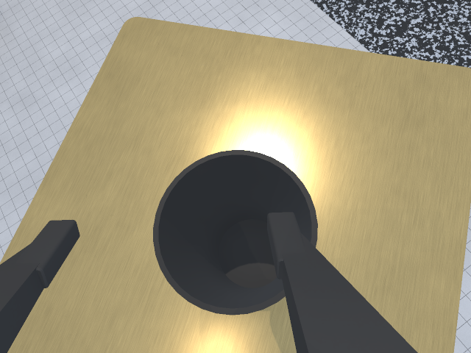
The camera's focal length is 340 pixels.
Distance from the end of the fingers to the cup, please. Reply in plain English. The cup lies roughly 170 millimetres from the fingertips.
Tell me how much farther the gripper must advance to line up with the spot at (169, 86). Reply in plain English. The approach depth from the fingertips to the spot at (169, 86) is about 258 millimetres.
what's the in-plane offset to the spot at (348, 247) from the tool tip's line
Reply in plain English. Relative to where the gripper currently aims, the spot at (348, 247) lies 117 millimetres right and 103 millimetres down.
